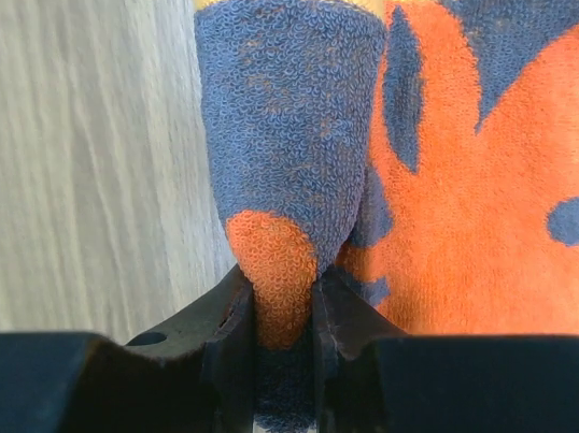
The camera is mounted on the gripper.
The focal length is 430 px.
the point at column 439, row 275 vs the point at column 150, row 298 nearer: point at column 439, row 275
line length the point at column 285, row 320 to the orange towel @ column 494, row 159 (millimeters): 79
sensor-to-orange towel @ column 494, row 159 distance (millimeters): 126
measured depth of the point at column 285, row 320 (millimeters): 107
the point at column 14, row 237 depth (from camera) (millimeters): 180
